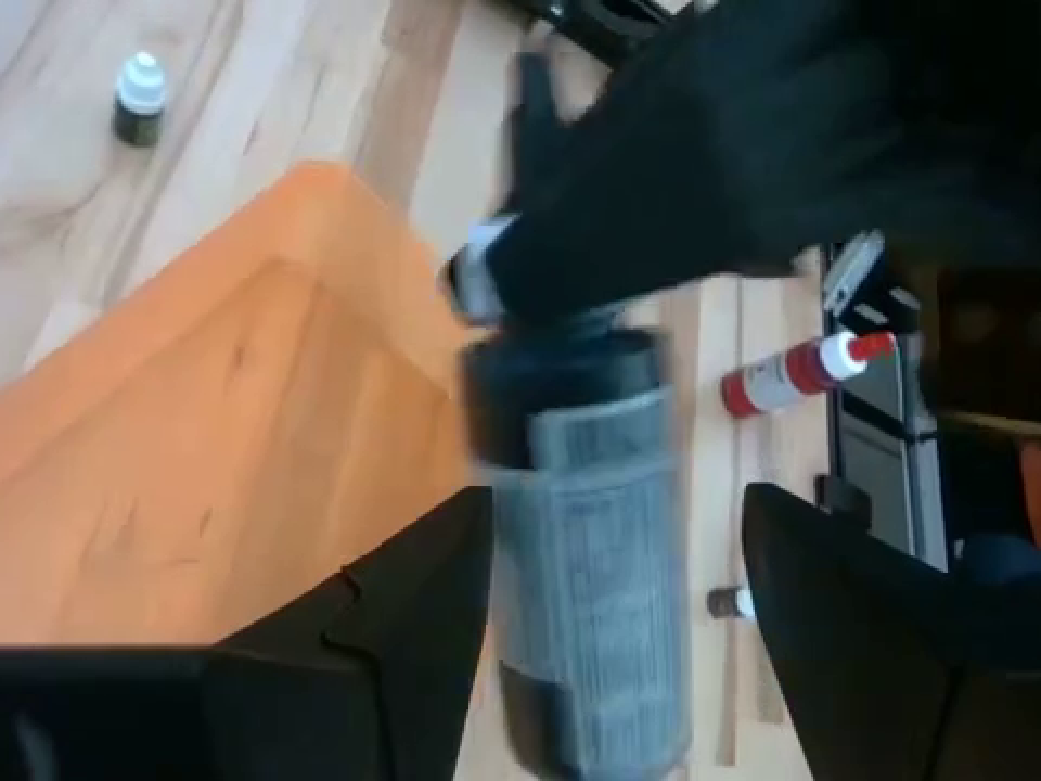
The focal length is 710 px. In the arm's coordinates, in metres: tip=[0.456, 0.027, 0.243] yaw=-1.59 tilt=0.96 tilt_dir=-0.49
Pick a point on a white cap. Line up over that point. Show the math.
White cap: at (144, 74)
Where the gripper would land: (625, 520)
Offset right in the picture ≈ -0.105 m
Offset up in the picture ≈ 0.223 m
Picture right, in the arm's axes = (cos(yaw), sin(yaw)) = (cos(-1.59), sin(-1.59)) = (-0.019, -1.000)
Picture up, in the arm's axes = (-sin(yaw), cos(yaw)) = (1.000, -0.019)
Move = offset right · picture right + offset up · picture up = -0.105 · (-0.019, -1.000) + 0.223 · (1.000, -0.019) = (0.225, 0.101) m
New position = tip + move = (0.456, 0.027) + (0.225, 0.101) = (0.681, 0.128) m
Distance to move = √(0.225² + 0.101²) = 0.247 m
Lined up already (within 0.02 m)? 0.247 ≥ 0.02, so no
